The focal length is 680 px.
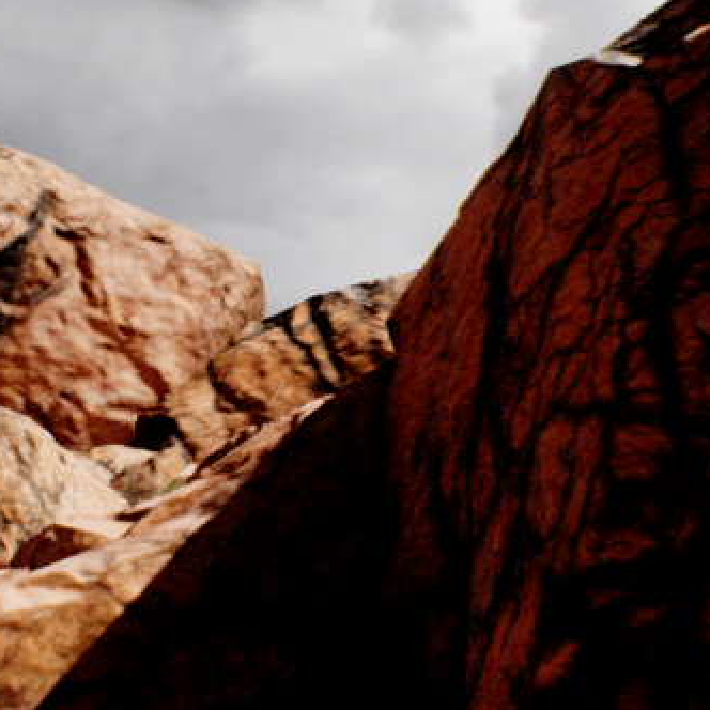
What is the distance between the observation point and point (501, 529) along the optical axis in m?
8.06

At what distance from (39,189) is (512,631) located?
39657 millimetres

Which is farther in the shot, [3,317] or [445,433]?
[3,317]

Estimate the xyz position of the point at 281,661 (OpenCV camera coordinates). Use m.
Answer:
(-1.23, 4.90, 11.04)

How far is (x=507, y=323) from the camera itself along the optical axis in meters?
9.86

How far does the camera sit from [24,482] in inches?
1019

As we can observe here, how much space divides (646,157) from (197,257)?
37713 mm

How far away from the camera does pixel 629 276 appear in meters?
7.49

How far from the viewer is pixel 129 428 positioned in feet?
127

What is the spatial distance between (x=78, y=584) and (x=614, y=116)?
10683 millimetres

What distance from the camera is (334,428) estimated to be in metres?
13.6

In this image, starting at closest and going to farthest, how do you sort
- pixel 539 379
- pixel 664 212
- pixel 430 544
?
pixel 664 212, pixel 539 379, pixel 430 544

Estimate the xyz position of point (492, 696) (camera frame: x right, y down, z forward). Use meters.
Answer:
(1.22, 3.16, 6.73)

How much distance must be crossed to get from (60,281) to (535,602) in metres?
37.3

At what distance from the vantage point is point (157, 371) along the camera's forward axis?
39832 mm

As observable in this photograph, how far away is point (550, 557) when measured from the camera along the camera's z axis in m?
6.71

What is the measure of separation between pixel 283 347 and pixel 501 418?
107 ft

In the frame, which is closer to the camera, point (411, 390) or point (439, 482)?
point (439, 482)

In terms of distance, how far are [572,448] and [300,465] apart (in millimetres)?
6849

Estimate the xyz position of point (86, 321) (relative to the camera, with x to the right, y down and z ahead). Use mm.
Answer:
(-15872, -1952, 38363)

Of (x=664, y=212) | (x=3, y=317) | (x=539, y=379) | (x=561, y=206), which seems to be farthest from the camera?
(x=3, y=317)

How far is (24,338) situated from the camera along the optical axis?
36706mm

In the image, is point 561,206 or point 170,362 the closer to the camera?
point 561,206
